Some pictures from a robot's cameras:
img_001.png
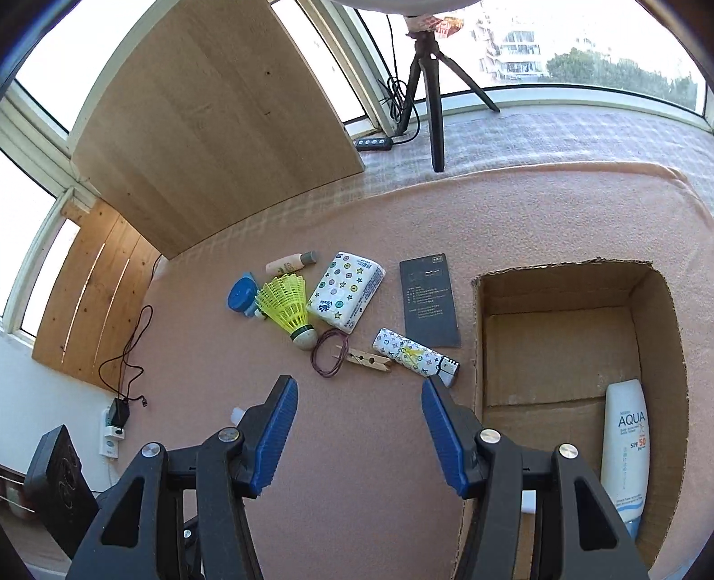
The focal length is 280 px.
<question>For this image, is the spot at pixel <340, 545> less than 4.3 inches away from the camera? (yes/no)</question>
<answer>no</answer>
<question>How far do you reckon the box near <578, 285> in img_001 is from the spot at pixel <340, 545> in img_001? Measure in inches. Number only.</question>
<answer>12.2</answer>
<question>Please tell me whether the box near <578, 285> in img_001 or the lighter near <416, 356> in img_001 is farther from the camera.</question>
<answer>lighter</answer>
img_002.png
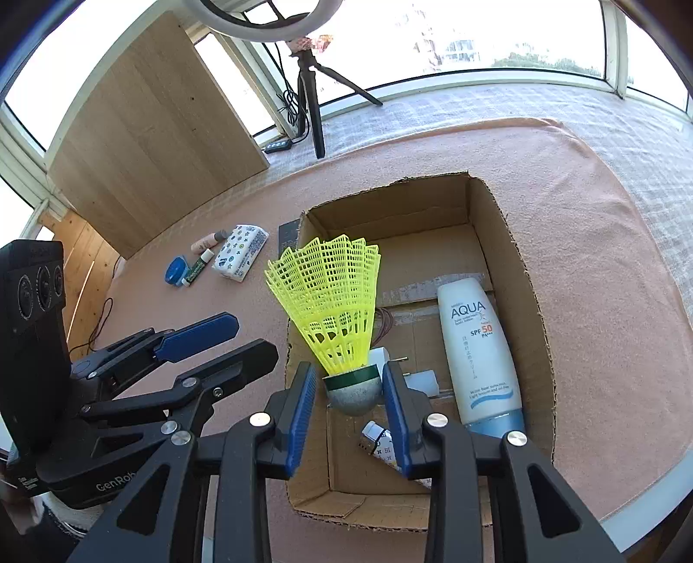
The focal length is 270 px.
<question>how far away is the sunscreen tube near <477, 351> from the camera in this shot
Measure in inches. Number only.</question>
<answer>6.7</answer>
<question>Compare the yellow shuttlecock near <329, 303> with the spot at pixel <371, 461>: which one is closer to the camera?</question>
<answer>yellow shuttlecock near <329, 303></answer>
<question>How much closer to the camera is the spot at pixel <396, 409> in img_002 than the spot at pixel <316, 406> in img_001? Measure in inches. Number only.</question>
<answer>6.9</answer>
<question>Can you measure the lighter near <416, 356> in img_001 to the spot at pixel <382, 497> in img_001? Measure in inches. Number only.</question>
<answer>5.2</answer>
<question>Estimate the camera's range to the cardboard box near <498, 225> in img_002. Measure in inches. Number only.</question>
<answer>7.1</answer>
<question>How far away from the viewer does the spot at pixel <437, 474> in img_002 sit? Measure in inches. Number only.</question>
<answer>2.4</answer>
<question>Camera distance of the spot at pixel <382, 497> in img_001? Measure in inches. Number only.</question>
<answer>7.6</answer>
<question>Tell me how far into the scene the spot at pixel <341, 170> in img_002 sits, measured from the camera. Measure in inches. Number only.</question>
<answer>14.3</answer>
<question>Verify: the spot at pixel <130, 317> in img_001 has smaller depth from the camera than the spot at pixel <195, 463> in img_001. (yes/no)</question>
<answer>no</answer>
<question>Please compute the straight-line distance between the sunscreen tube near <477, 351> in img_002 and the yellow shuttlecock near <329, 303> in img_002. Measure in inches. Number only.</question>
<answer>4.4</answer>
